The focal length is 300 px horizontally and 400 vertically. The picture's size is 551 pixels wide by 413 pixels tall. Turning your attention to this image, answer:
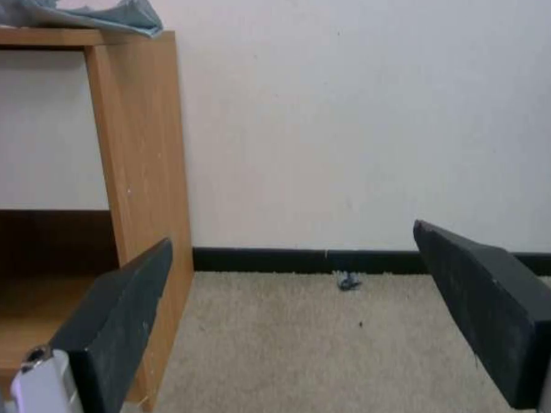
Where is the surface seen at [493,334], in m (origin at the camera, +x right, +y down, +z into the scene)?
(0.061, 0.027, 0.084)

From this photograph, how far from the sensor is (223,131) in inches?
27.99

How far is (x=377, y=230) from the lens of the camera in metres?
0.824

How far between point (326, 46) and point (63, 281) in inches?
27.54

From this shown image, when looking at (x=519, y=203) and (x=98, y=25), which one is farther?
(x=519, y=203)

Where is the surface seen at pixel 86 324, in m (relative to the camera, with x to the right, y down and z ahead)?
(-0.051, 0.024, 0.079)

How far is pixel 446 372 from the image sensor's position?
24.71 inches

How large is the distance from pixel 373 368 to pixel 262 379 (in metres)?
0.232

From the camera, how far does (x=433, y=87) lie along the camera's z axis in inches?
27.77

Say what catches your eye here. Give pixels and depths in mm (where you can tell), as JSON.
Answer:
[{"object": "garbage bag", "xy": [91, 13]}, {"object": "table", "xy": [139, 171], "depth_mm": 464}]

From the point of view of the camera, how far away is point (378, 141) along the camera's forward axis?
29.16 inches

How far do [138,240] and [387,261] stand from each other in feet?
2.196

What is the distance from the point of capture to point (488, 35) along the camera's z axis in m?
0.674

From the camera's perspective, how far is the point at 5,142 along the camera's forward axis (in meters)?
0.362

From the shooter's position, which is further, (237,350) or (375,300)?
(375,300)

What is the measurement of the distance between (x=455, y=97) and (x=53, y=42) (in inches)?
30.91

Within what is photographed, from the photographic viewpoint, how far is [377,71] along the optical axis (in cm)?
68.7

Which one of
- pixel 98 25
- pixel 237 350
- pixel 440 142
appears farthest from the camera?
pixel 440 142
